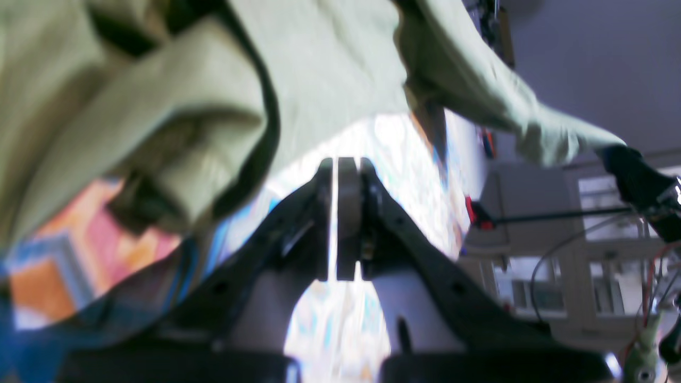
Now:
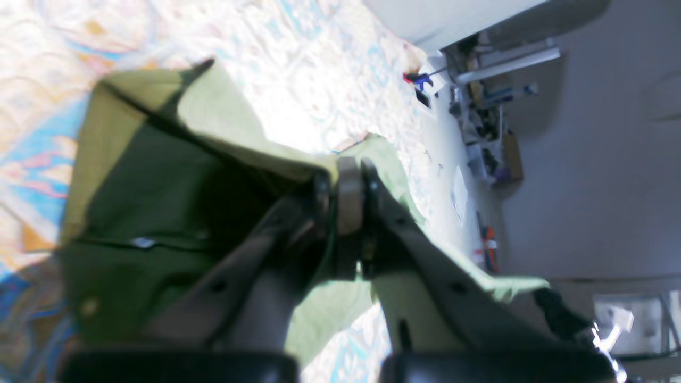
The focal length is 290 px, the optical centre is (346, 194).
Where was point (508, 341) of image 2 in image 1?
on the gripper
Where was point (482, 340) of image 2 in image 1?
on the gripper
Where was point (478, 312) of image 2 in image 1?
on the gripper
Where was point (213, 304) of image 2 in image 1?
on the gripper
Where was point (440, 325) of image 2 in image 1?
on the gripper
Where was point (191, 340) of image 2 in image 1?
on the gripper
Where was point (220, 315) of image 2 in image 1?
on the gripper
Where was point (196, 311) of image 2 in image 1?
on the gripper
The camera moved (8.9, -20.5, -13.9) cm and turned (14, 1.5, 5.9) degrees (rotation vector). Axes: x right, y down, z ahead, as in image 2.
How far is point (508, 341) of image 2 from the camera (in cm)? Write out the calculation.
Match in image 1: it moves with the camera, so can't triangulate
Estimated depth: about 5.2 cm
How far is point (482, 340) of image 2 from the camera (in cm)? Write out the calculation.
Match in image 1: it moves with the camera, so can't triangulate
Estimated depth: about 5.1 cm
